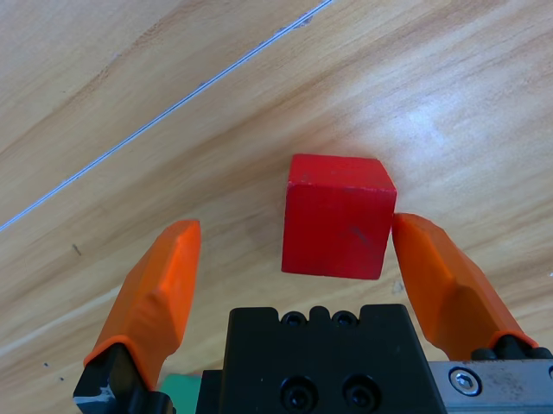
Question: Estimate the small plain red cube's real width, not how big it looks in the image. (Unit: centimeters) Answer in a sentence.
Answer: The small plain red cube is roughly 3.9cm across.

